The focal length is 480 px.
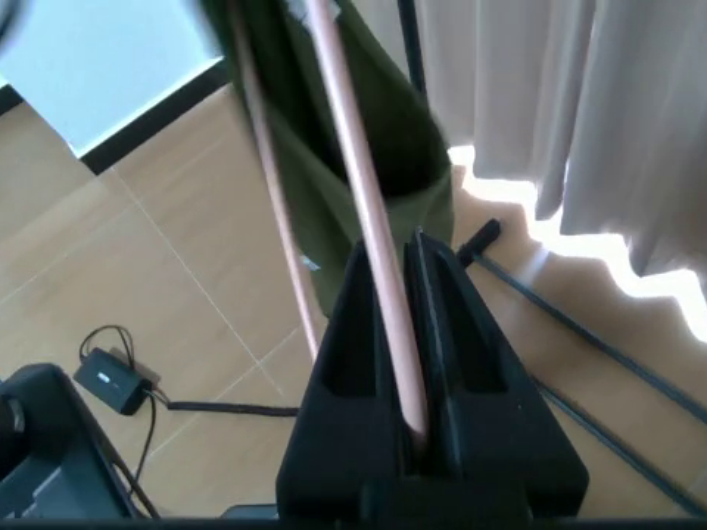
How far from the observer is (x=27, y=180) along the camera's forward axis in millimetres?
1852

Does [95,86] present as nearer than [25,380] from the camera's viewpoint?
No

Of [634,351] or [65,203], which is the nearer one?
[634,351]

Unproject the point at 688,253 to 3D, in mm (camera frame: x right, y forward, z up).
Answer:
(661, 918, 21)

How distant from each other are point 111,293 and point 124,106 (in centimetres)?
69.9

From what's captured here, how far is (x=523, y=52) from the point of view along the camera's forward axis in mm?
819

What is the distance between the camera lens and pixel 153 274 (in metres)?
1.430

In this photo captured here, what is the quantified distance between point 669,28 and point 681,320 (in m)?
0.571

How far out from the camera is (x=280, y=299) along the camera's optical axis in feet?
4.107

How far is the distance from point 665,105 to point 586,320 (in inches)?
17.70

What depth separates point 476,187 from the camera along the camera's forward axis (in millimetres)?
1213

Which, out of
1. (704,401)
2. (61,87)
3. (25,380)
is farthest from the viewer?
(61,87)

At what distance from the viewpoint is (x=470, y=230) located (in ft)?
3.845

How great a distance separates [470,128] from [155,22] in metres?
1.138

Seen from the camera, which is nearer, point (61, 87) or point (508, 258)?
point (508, 258)

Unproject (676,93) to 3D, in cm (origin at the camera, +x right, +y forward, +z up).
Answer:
(48.4, 69.7, 25.6)

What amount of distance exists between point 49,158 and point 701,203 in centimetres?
209.3

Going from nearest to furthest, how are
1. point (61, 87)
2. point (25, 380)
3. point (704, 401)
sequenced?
point (25, 380)
point (704, 401)
point (61, 87)

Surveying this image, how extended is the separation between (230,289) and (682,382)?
1061mm

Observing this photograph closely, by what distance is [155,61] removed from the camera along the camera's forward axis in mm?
1674

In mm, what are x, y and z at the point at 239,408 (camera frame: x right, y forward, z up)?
(-268, 1143, -341)

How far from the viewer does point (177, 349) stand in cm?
128.2

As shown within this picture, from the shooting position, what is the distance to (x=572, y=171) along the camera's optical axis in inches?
37.67
